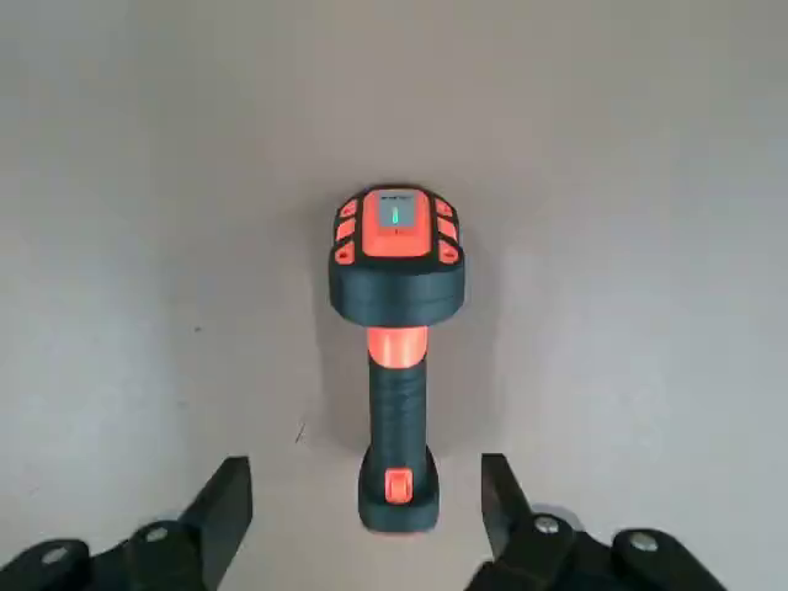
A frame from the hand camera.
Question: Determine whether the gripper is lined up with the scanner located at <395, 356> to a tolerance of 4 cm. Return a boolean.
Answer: True

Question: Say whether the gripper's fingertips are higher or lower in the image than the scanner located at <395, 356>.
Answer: Lower.

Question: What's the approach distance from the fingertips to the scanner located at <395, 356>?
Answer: 8.6 cm.

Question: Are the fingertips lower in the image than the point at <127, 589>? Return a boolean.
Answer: False.

